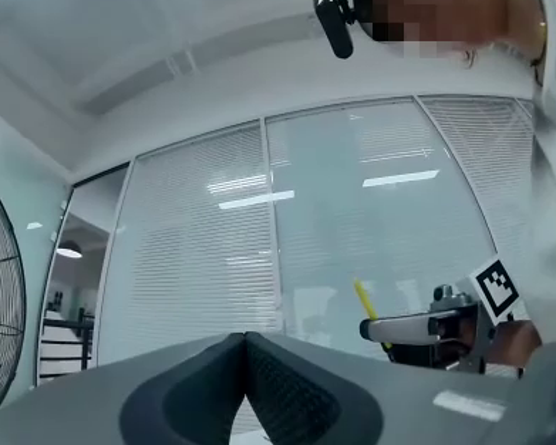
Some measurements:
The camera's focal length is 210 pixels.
Along the camera's viewing axis, point 184,265 is 106.0cm out.
Between point 357,340 and point 413,110, the nearer to the camera turns out to be point 357,340.
As the crow flies, point 344,74 to point 248,263 is 162.7cm.
The Euclidean distance from point 184,265 to point 357,340 measures 91.0cm.
The camera is separated from point 165,253 by 110.9cm.
From the lens, point 142,76 is about 186.4cm away.
